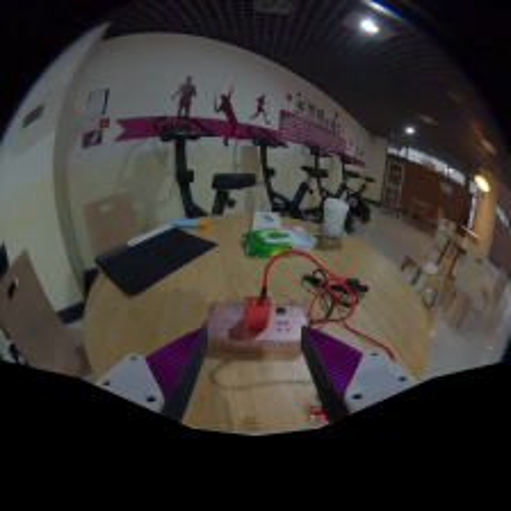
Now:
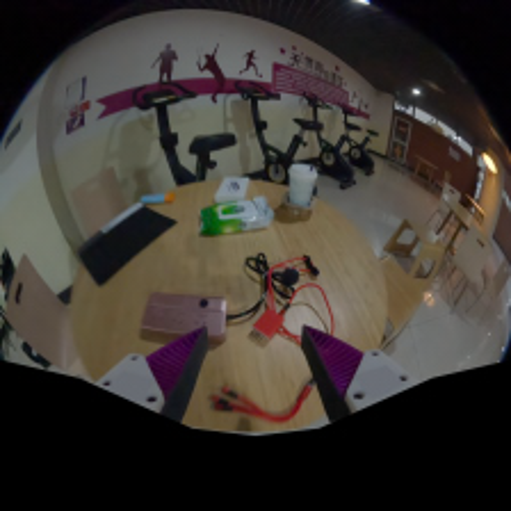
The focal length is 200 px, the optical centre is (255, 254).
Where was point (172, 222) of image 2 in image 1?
[212, 244]
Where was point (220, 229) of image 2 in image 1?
[268, 251]
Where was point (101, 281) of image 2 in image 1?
[131, 293]
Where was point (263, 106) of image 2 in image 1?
[270, 153]
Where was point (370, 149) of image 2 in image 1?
[365, 197]
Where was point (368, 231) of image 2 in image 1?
hidden
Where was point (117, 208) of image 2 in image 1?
[128, 236]
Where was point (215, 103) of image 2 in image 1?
[227, 147]
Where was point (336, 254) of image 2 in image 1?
[374, 274]
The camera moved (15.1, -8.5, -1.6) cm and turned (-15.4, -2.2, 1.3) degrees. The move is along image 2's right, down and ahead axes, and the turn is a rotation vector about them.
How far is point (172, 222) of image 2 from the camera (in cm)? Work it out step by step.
Same point in image 1: (212, 244)
Lens distortion: too large to triangulate
Depth by eye ≈ 58.6 cm
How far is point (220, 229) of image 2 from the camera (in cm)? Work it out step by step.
Same point in image 1: (268, 251)
Lens distortion: small
With the camera's turn undone = (268, 251) rotated by (15.4, 2.2, -1.3) degrees = (276, 195)
Shift in x = 276 - 220 = 56 px
Pixels from centre = 276 - 255 = 21 px
Depth = (focal length · move right - pixels from centre · move ahead) / shift = (200 · 15.1 - 21 · (-1.6)) / 56 = (3020 - (-33.6)) / 56 = 3053.6 / 56 = 54.5 cm
